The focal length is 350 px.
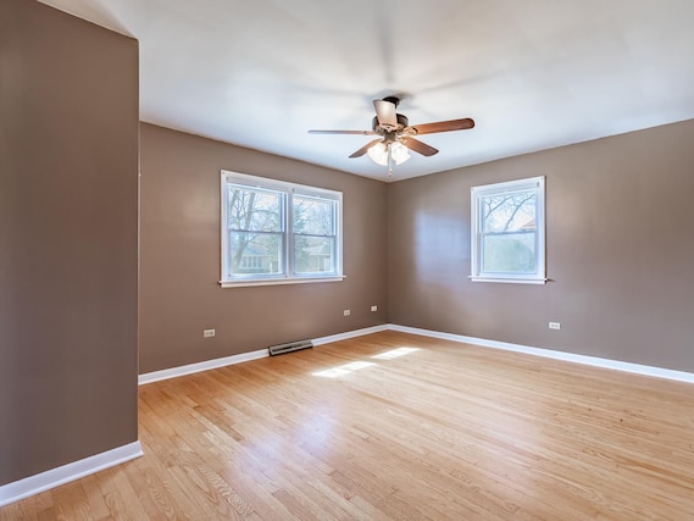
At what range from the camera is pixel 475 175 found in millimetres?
5057

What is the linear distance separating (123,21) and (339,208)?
3572mm

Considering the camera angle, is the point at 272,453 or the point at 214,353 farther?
the point at 214,353

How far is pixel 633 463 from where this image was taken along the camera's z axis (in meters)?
2.06

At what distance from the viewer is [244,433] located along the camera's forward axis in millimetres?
2541

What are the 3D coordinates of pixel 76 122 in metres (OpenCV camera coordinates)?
(-1.59, -0.81, 2.11)

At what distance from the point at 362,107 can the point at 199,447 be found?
3.04 m

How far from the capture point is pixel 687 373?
11.1 ft

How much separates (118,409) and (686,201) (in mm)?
5246

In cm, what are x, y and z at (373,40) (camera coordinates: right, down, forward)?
(18, -143, 225)

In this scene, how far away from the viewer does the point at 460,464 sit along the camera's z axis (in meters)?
2.10

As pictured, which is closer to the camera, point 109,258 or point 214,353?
point 109,258

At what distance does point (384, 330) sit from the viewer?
6105mm

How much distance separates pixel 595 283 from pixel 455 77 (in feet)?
9.82

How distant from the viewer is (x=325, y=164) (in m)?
5.12

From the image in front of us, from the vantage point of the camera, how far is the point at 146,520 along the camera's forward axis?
173cm

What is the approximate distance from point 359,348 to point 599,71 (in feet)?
13.0

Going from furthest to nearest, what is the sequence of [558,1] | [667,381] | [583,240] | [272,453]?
[583,240]
[667,381]
[272,453]
[558,1]

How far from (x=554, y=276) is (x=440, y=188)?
2.12m

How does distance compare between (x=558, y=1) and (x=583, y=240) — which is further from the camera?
(x=583, y=240)

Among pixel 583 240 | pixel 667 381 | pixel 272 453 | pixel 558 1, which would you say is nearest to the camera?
pixel 558 1

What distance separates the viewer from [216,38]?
2.28 meters

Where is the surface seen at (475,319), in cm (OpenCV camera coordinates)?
(190, 87, 506)
